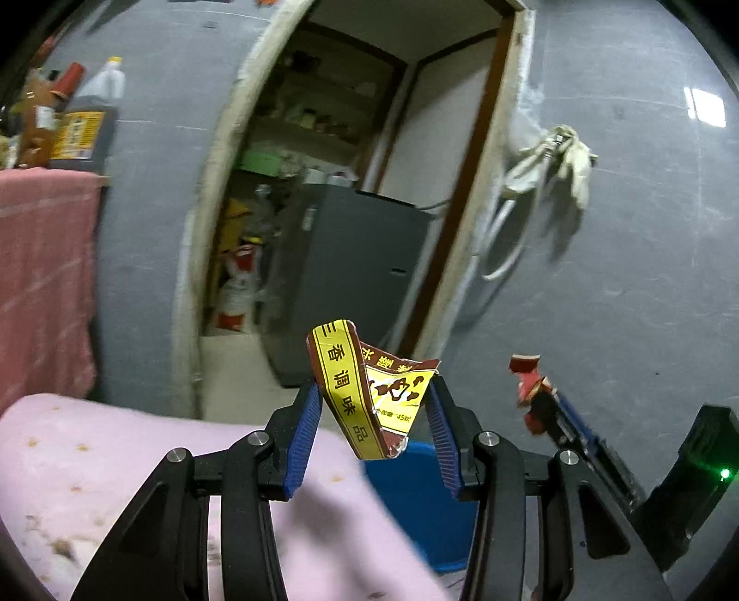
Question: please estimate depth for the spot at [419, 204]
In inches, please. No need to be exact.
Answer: 52 in

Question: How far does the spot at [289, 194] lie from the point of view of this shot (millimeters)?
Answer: 1346 mm

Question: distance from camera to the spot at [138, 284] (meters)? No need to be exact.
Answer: 0.45 m

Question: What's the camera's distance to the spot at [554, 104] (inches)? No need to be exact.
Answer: 24 in

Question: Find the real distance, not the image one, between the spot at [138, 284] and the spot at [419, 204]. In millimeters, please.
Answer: 1221 mm

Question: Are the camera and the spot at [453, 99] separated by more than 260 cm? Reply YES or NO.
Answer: NO

